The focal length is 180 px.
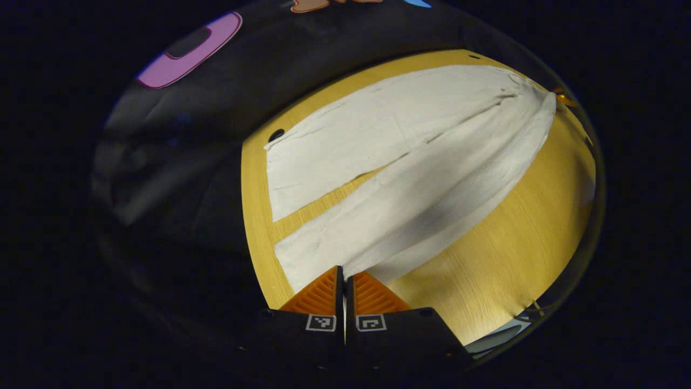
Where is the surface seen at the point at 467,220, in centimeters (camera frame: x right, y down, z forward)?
(13.5, 2.9, 15.6)

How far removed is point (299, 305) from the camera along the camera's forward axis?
0.08 meters

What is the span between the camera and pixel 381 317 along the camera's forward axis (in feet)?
0.21

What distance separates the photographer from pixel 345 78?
30.6 cm

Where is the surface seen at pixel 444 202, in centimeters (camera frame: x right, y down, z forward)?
(10.9, 0.6, 16.9)

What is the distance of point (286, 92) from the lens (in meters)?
0.28

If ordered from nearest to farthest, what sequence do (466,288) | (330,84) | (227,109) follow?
1. (466,288)
2. (227,109)
3. (330,84)

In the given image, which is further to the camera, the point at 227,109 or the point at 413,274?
the point at 227,109

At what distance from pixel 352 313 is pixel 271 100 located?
387 millimetres

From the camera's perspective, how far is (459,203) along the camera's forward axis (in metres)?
0.16

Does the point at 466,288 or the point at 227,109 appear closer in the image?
the point at 466,288

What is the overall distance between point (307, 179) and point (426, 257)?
0.20m

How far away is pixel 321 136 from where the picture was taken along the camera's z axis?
0.861 ft

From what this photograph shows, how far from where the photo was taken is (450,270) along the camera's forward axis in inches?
6.22

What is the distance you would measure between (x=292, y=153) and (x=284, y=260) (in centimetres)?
19.2

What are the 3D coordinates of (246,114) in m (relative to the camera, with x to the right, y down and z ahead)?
(-0.201, -0.192, 0.270)

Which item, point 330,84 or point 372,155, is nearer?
point 372,155

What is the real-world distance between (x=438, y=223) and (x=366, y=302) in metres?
0.12

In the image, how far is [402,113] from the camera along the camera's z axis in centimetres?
22.9

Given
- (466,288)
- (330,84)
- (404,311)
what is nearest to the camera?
(404,311)

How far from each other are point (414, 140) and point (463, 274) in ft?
0.68

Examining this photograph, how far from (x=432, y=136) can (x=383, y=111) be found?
92 mm

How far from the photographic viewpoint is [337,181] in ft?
0.77
